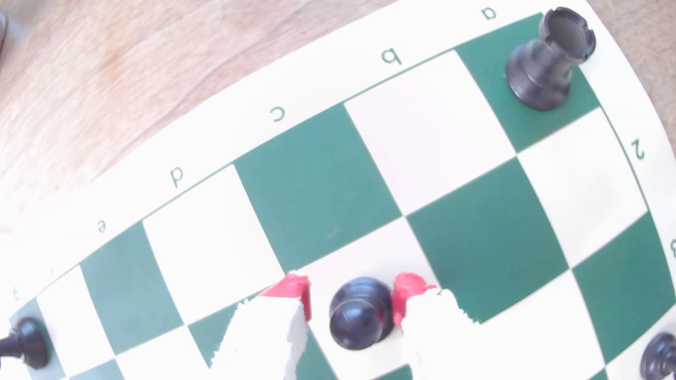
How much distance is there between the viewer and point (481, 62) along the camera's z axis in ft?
0.401

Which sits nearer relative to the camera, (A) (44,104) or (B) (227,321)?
(B) (227,321)

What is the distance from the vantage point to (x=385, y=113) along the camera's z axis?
0.124 metres

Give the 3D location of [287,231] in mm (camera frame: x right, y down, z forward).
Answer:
(-19, 9, 123)

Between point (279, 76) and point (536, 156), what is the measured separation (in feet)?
0.266

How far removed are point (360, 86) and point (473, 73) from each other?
3.4cm

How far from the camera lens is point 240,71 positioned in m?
0.131

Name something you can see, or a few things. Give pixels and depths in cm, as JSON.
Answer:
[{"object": "black pawn", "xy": [361, 314], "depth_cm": 10.1}]

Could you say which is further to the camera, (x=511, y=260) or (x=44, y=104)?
(x=44, y=104)

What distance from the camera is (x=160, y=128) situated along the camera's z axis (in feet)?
0.433

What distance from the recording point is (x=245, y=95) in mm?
129

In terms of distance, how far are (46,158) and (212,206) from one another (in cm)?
9.1

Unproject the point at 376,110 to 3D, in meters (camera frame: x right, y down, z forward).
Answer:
(0.006, -0.026, 0.124)

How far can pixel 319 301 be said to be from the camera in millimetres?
119

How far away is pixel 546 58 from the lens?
3.87 inches

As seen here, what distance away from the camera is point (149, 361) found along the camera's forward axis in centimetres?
12.3

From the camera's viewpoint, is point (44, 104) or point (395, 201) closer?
point (395, 201)

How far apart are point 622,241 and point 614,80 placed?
54mm
